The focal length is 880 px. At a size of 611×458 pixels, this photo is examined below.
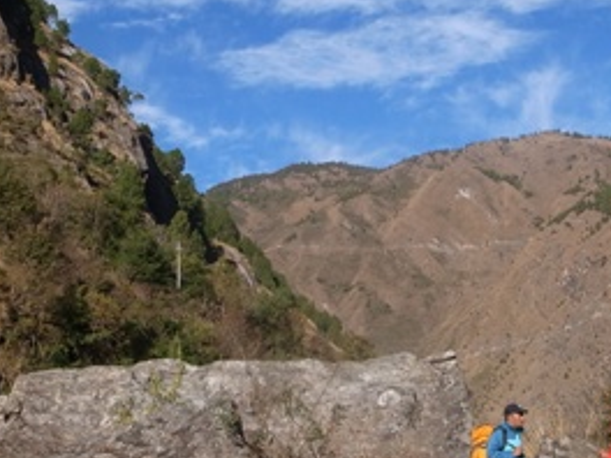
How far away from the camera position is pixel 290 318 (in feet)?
161

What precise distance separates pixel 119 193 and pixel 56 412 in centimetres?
3438

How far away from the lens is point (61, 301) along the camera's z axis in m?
20.1

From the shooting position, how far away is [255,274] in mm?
67525

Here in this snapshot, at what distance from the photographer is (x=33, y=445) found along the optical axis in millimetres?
5825

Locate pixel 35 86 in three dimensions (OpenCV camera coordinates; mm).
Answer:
(-15741, -8238, 52680)

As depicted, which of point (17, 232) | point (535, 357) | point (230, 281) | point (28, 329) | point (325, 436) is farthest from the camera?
point (535, 357)

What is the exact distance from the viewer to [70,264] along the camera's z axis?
24.4m

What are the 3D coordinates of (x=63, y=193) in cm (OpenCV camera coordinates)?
(-833, -120, 3082)

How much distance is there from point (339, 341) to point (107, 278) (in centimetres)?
4297

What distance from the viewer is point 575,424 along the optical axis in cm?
1599

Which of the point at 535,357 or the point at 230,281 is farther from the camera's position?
the point at 535,357

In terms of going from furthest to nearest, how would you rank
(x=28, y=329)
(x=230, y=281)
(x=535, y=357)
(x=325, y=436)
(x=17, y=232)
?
(x=535, y=357) → (x=230, y=281) → (x=17, y=232) → (x=28, y=329) → (x=325, y=436)

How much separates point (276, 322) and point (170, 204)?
20.9 meters

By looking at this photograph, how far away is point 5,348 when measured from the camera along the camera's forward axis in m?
18.2

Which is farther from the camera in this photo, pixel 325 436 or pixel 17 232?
pixel 17 232

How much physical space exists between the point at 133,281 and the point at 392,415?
26449 mm

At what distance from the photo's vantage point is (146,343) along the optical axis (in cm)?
2411

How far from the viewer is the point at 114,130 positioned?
193ft

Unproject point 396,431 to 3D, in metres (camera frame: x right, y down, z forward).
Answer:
(0.63, 1.41, 6.03)

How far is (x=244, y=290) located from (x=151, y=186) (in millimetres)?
15225

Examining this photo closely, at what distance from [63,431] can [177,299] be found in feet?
90.9

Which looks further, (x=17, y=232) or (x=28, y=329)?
(x=17, y=232)
